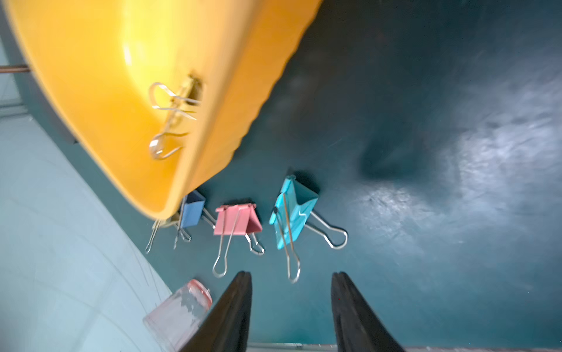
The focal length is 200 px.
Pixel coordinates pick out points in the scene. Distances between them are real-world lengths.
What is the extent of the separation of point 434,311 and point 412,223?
0.213ft

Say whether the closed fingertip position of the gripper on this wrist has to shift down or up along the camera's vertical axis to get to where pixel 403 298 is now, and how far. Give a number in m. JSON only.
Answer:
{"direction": "down", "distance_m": 0.034}

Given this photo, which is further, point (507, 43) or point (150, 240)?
point (150, 240)

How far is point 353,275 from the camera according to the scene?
6.20 inches

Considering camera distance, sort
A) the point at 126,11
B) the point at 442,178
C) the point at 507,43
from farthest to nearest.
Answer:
the point at 126,11, the point at 442,178, the point at 507,43

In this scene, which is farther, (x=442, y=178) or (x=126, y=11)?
(x=126, y=11)

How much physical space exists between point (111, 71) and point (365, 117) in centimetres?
21.6

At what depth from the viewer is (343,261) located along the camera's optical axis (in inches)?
6.19

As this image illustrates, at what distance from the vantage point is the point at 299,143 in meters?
0.14

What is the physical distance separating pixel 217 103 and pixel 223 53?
0.69 inches

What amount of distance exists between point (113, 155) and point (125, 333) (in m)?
0.47

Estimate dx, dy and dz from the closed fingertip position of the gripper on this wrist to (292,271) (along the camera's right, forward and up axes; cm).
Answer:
(0.6, 10.1, -4.2)

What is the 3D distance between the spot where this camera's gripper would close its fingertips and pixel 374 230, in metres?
0.07

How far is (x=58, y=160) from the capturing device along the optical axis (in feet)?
1.53

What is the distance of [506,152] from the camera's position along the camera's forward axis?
8.7cm

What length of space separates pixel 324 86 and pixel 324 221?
0.09m

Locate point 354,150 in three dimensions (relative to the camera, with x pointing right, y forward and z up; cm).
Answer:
(4.2, 12.1, 1.2)

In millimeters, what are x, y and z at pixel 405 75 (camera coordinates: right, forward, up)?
(58, 95, 43)

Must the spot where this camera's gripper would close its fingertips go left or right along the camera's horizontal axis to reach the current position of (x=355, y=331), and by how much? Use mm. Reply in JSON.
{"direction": "right", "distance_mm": 22}

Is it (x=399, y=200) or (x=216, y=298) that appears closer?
(x=399, y=200)

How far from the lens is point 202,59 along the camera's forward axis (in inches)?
5.89

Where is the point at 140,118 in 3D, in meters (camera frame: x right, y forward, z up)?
(-0.129, 0.173, 0.044)

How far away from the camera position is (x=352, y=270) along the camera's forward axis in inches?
6.15

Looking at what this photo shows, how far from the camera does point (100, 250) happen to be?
0.44 meters

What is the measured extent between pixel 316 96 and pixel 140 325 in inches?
22.70

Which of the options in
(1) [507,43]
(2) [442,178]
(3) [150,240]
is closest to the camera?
(1) [507,43]

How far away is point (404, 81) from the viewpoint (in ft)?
0.32
